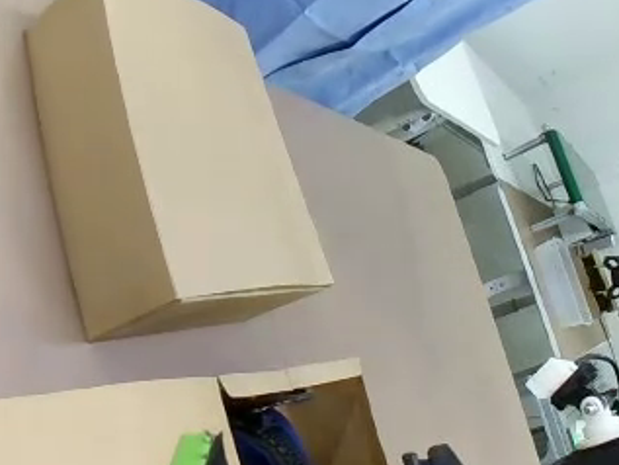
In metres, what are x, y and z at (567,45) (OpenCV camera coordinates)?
(1.226, -0.915, 3.188)

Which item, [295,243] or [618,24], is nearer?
[295,243]

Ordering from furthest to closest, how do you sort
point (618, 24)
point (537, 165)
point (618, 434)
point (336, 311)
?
1. point (618, 24)
2. point (537, 165)
3. point (336, 311)
4. point (618, 434)

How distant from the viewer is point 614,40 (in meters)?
3.194

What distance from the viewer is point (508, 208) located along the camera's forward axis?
211.1 cm

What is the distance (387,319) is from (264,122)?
0.364m

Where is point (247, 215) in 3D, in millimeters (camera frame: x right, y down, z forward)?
(-44, -12, 492)

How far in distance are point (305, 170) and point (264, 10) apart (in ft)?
0.643

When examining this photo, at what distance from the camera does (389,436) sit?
73.6 centimetres

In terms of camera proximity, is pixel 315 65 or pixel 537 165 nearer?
pixel 315 65

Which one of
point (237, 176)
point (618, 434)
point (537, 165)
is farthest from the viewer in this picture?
point (537, 165)

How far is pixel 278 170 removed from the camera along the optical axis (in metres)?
0.550

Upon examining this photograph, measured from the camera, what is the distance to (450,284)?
41.71 inches

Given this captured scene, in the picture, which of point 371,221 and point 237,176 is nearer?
point 237,176

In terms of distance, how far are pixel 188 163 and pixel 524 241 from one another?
6.055ft

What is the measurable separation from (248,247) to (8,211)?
163 mm

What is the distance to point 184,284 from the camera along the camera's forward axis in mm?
414

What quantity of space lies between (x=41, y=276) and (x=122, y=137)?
0.103 metres

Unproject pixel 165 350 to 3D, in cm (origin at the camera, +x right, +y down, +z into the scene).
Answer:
(-10.7, 8.6, 51.1)

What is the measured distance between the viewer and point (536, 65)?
3.316m

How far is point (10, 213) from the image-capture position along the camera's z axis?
0.433 meters

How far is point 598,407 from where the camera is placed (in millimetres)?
427

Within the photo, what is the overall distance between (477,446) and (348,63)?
21.39 inches
